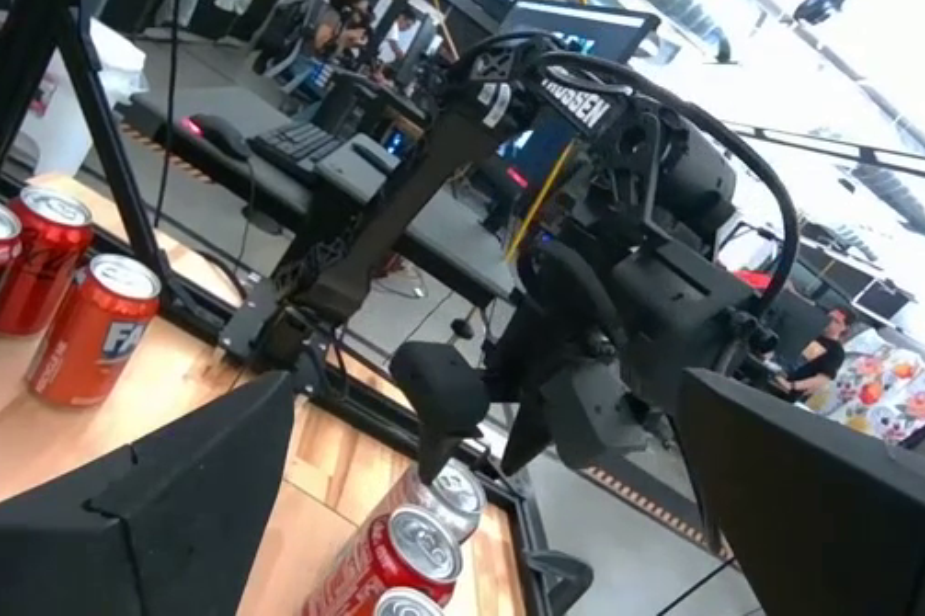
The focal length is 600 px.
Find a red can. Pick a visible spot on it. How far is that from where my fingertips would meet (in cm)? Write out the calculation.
Where the fingertips would meet: pixel (493, 390), depth ~ 10.9 cm
Red can: pixel (54, 214), depth ~ 48.0 cm
Forward = object depth - fingertip depth = 48.0 - 10.9 = 37.1 cm
Right of the fingertips ~ -32.1 cm
Down from the fingertips ~ -8.0 cm
Straight-line distance = sqrt(forward**2 + right**2 + down**2) = sqrt(37.1**2 + (-32.1)**2 + (-8.0)**2) = 49.7 cm
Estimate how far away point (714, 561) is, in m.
3.274
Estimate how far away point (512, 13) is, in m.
1.427
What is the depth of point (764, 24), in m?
4.287
